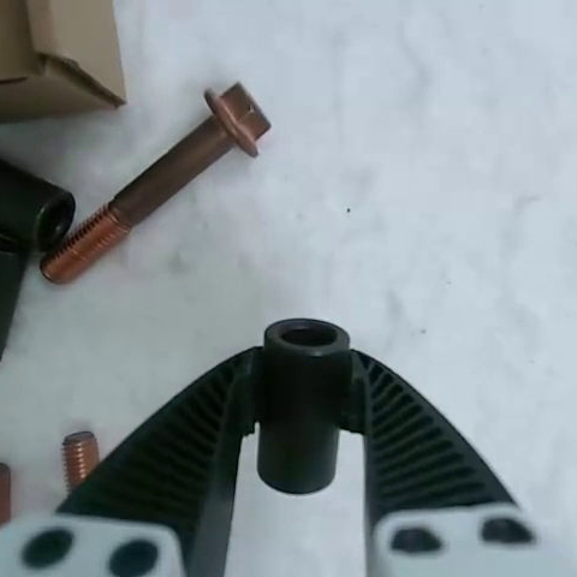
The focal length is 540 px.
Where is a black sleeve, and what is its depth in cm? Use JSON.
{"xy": [299, 416], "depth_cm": 11.9}
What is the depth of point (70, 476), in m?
0.155
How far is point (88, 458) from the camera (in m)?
0.156
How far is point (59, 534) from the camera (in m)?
0.075
